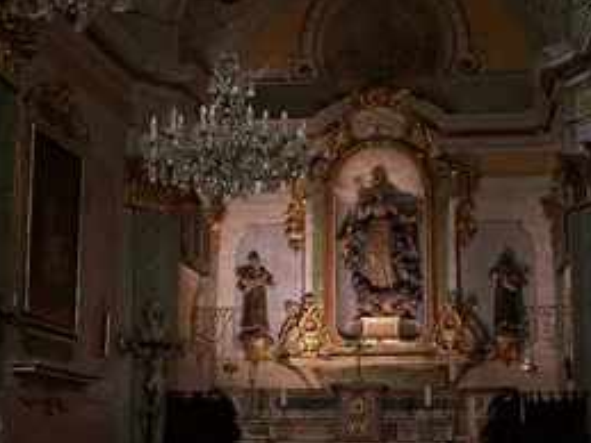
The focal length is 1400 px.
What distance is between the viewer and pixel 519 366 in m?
19.5

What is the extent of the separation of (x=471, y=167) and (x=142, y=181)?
5.34m

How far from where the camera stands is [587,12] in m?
16.6

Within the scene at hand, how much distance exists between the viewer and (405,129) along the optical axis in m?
20.2

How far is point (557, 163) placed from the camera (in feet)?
58.6

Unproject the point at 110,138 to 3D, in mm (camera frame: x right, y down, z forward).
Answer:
(-2233, -1006, 16855)

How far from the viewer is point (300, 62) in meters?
21.2

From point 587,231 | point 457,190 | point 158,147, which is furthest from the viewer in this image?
point 457,190

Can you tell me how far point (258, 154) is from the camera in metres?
12.4

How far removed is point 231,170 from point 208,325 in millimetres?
7679

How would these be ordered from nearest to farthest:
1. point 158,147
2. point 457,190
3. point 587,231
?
point 158,147
point 587,231
point 457,190

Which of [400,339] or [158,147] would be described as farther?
[400,339]

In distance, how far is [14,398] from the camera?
13.3 metres

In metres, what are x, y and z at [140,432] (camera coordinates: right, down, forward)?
(-1.88, 2.55, 16.96)

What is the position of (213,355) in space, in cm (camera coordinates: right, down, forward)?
(-116, 188, 1978)

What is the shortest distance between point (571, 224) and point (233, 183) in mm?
6309

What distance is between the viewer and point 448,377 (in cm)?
1934

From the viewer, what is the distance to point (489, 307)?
19850 millimetres

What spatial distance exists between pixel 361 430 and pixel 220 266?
3898 mm

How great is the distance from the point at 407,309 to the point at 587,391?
338 cm

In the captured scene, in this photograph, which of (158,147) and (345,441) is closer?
(158,147)

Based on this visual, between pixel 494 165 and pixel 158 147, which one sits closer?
pixel 158 147

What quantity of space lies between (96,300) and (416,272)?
219 inches
